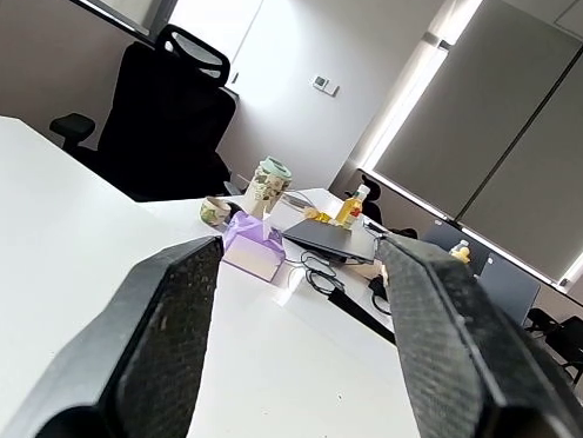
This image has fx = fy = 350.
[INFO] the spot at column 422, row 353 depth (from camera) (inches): 2.8
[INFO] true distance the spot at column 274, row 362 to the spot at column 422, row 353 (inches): 15.0
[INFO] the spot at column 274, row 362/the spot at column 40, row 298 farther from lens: spot at column 274, row 362
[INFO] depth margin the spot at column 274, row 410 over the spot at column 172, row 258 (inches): 10.9
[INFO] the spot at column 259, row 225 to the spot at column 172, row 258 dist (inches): 21.3
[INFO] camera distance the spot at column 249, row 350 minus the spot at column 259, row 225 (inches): -7.9
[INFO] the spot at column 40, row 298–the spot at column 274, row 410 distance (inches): 9.5
